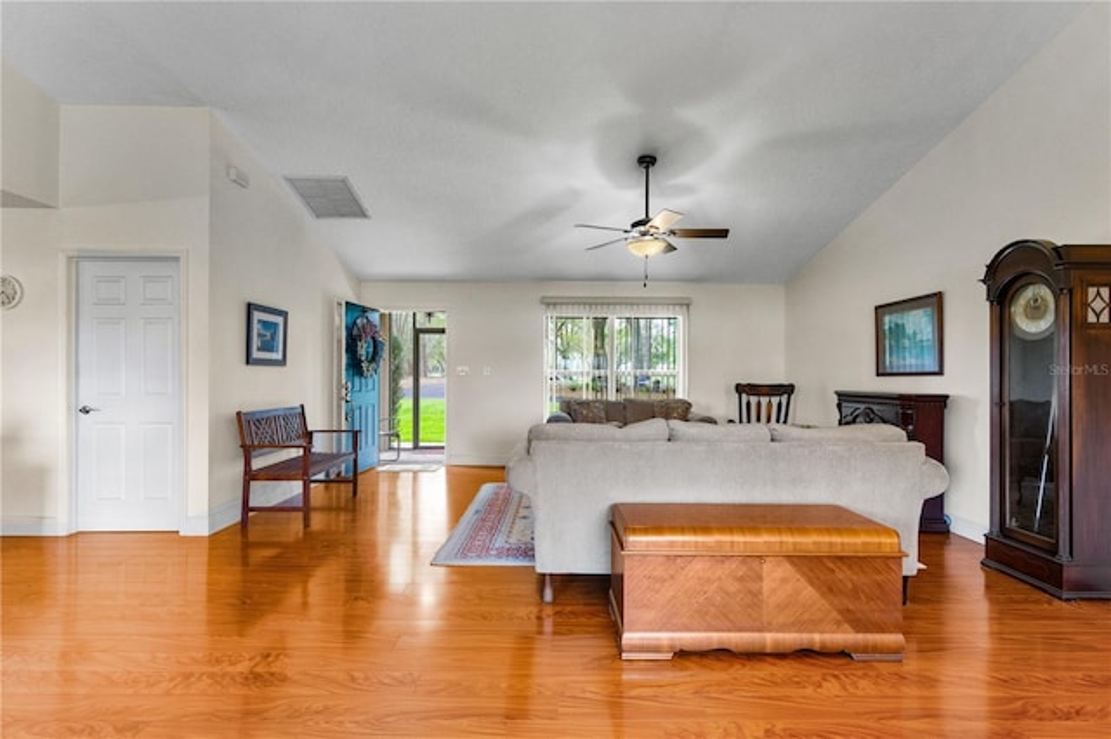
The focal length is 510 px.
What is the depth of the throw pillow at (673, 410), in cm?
569.1
